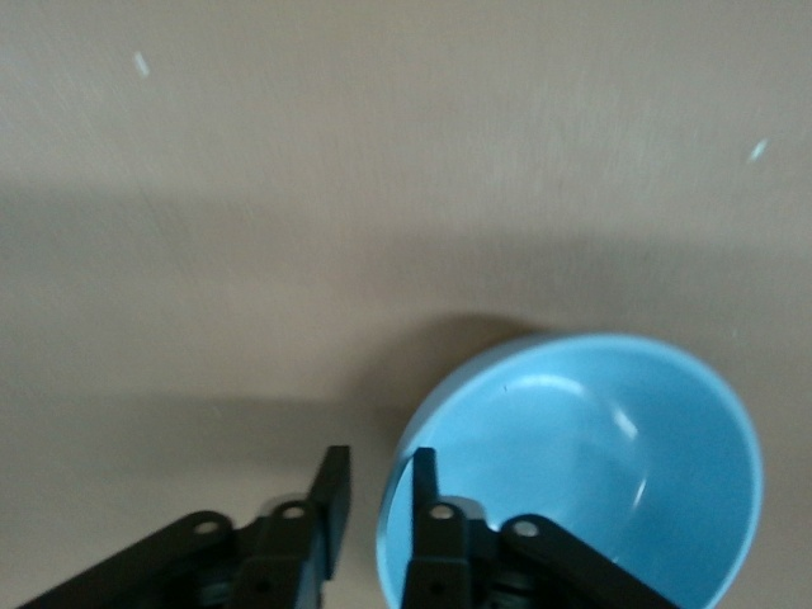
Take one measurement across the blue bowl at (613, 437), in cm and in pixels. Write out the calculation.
Real size ~ 13.2 cm
Edges: (392, 470), (762, 472)
Apparent size = sqrt((762 - 392)**2 + (472 - 470)**2) = 370 px
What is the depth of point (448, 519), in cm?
11.6
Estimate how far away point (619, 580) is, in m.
0.094
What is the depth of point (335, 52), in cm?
16.5
